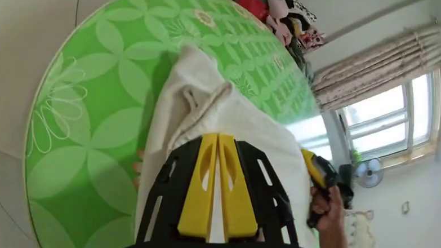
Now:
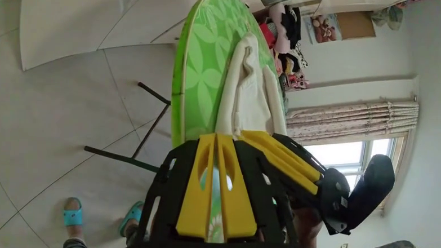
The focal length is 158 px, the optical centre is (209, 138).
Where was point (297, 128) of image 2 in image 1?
[329, 92]
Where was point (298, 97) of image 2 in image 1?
[320, 55]
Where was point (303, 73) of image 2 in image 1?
[315, 27]
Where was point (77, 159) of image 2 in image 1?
hidden
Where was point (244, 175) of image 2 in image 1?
on the gripper
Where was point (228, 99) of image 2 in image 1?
out of view
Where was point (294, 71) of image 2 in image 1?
[305, 29]
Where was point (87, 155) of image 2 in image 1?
hidden
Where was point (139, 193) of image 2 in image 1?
hidden
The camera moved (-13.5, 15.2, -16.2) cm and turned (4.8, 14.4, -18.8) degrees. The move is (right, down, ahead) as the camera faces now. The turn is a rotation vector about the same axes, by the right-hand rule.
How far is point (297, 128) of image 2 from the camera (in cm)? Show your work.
In image 1: (329, 92)
Lens distortion: too large to triangulate
Estimated depth ≈ 201.5 cm
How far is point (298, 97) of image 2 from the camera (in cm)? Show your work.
In image 1: (320, 55)
Lens distortion: too large to triangulate
Estimated depth ≈ 199.5 cm
